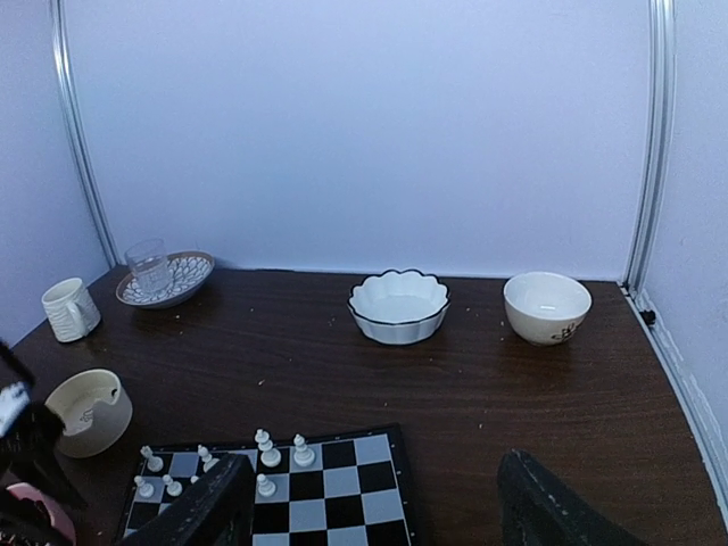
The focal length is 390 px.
Q: Distance of pixel x=147, y=516 from the lens, in cm? No need to be exact. Digits only.
A: 26
Q: Can you tell me which is farther away, pixel x=339, y=521 or pixel x=413, y=400?
A: pixel x=413, y=400
Q: How far does the camera sit from pixel x=307, y=338, in cm? No need to be exact. Digits only.
A: 53
Q: What's the z-distance of pixel x=502, y=410 from the camera, in cm? No need to be exact. Digits only.
A: 38
Q: Where along the depth axis is pixel x=675, y=121, counting from the camera, in cm? No need to be exact. Digits only.
A: 43
